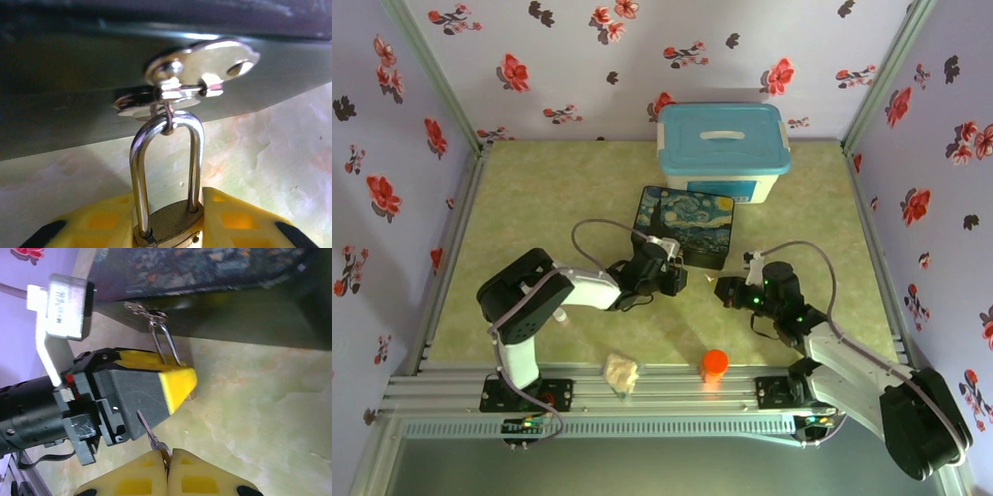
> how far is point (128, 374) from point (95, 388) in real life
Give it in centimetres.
It comes to 2.6 cm.
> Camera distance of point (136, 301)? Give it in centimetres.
I'd estimate 16.2 cm.
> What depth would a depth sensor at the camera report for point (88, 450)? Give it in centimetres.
Looks like 15.4 cm.
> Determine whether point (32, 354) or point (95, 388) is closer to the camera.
Point (95, 388) sits closer.
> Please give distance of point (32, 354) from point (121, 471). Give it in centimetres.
approx 75.8 cm
